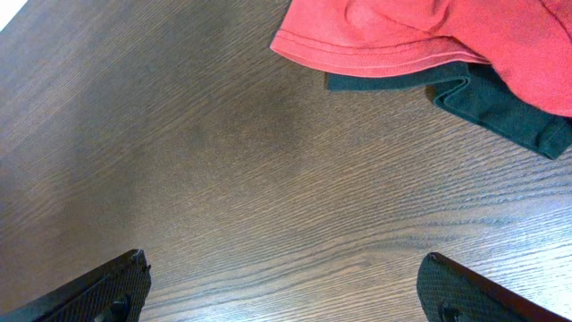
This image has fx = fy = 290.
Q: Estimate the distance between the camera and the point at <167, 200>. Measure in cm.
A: 29.2 cm
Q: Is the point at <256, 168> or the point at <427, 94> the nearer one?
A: the point at <427, 94>
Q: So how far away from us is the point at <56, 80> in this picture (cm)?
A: 35.2 cm
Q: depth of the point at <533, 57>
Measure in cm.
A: 16.0 cm
